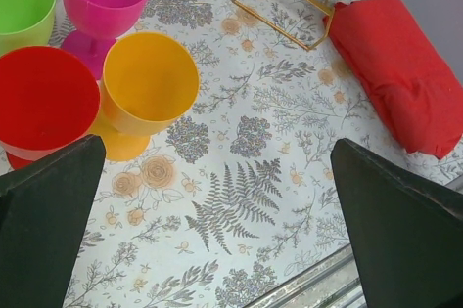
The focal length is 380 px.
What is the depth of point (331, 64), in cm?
63.7
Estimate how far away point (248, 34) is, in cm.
59.1
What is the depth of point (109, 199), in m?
0.425
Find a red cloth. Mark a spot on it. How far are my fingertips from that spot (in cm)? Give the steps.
Where the fingertips would meet: pixel (212, 145), depth ≈ 14.9 cm
Red cloth: pixel (417, 95), depth ≈ 64.2 cm
Ahead = object depth - fingertip depth = 64.2 - 14.9 = 49.3 cm
Right of the fingertips ≈ 33.5 cm
Down from the fingertips ≈ -2.3 cm
Total distance = √(ahead² + right² + down²) = √(49.3² + 33.5² + (-2.3)²) = 59.6 cm
